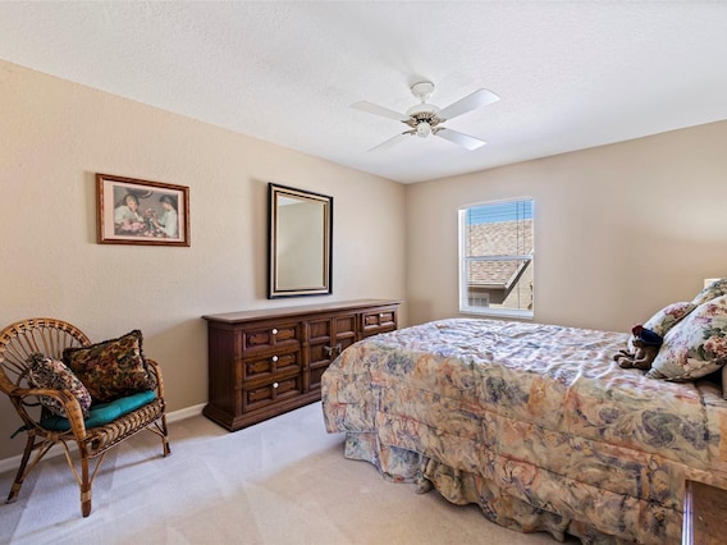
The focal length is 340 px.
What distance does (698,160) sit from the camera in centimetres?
298

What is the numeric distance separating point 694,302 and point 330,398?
7.61 feet

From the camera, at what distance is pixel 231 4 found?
5.74 feet

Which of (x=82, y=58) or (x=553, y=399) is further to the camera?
(x=82, y=58)

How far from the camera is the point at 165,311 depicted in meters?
2.94

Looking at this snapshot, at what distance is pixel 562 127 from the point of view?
3.07 m

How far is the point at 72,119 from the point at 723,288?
4.29 metres

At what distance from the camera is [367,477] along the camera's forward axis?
210 cm

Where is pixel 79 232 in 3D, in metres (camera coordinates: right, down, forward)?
(-2.05, -0.29, 2.56)

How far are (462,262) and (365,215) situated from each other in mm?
1525

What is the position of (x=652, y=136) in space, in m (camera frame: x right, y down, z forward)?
(2.82, -1.33, 3.19)

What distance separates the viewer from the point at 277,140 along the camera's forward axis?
11.6 ft

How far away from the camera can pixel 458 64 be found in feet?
7.11

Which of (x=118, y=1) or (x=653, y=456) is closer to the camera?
(x=653, y=456)

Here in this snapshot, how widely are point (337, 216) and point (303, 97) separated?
1.79m

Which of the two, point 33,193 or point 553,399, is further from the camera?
point 33,193

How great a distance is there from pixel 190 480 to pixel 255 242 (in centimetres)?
210

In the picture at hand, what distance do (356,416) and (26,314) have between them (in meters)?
2.29

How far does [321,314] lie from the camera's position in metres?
3.43

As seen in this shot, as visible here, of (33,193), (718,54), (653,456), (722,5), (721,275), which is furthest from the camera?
(721,275)

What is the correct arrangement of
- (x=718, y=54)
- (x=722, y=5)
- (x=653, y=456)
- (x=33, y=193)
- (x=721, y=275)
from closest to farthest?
(x=653, y=456) < (x=722, y=5) < (x=718, y=54) < (x=33, y=193) < (x=721, y=275)

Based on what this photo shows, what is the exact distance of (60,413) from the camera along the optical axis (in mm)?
1932

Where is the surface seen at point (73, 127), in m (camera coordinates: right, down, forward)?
(-2.06, -1.04, 2.53)
